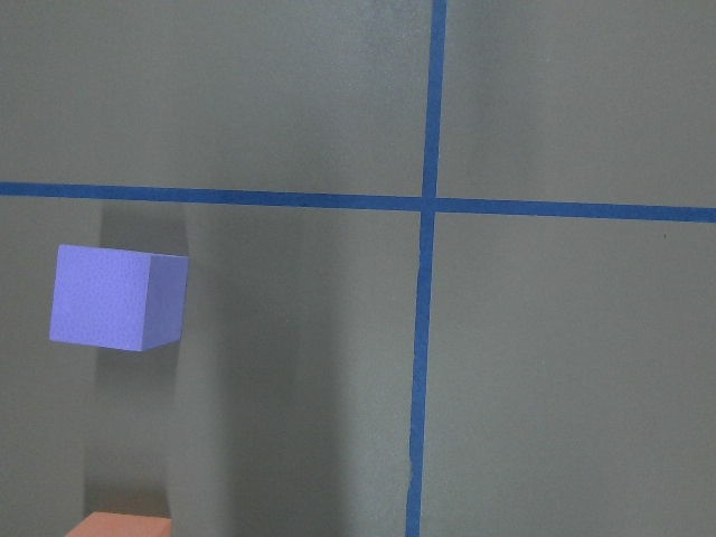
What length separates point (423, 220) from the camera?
1.207 ft

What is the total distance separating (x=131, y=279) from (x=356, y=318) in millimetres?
151

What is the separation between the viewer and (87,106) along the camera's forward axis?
0.382 meters

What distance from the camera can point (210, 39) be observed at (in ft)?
1.233

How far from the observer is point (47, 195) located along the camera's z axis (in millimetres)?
385

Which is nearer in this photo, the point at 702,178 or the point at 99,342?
the point at 99,342

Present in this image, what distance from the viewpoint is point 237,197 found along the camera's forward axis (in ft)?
1.233

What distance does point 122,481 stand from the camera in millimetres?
384

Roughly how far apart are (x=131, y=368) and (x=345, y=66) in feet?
0.888

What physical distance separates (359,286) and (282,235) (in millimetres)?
67

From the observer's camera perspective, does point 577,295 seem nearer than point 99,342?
No

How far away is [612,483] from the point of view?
0.362 metres

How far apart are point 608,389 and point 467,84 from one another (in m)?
0.237

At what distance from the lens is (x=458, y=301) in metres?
0.367

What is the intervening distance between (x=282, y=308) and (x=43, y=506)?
0.779 ft

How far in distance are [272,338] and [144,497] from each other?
153 mm

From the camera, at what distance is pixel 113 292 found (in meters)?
0.320

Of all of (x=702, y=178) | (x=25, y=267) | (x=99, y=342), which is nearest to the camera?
(x=99, y=342)

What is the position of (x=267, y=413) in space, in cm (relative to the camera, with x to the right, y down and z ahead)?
(-6.6, 10.7, 37.6)

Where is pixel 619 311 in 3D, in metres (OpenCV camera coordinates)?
(0.182, 0.031, 0.360)

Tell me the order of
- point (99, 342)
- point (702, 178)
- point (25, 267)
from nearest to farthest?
1. point (99, 342)
2. point (702, 178)
3. point (25, 267)

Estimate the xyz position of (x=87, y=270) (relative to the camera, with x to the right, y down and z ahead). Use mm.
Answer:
(-169, 2, 322)
